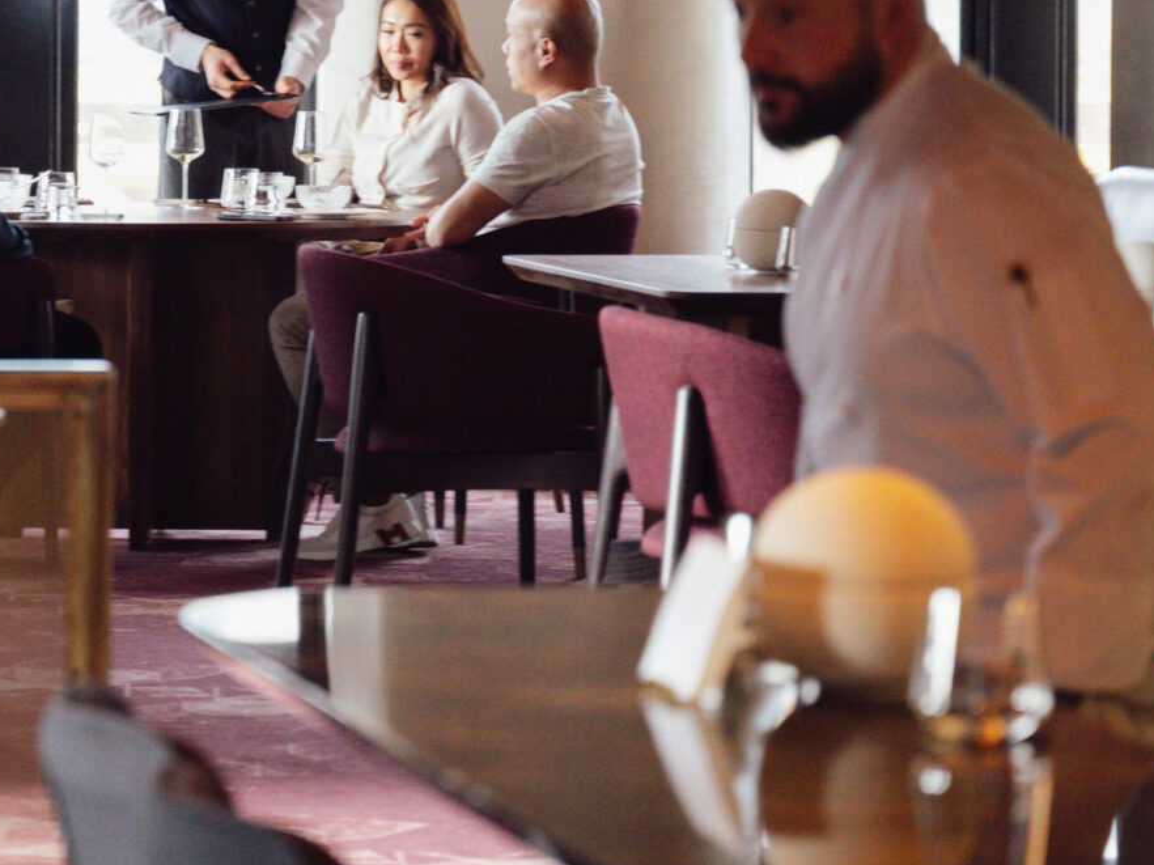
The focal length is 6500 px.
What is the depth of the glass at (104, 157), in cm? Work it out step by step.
Opposite edges: (104, 106), (106, 211)
Actual size ≈ 24.8 cm
Apparent size = √((106 − 104)² + (211 − 106)²) = 105 px
Depth = focal length × actual size / apparent size = 6500 × 24.8 / 105 = 1535.2 cm
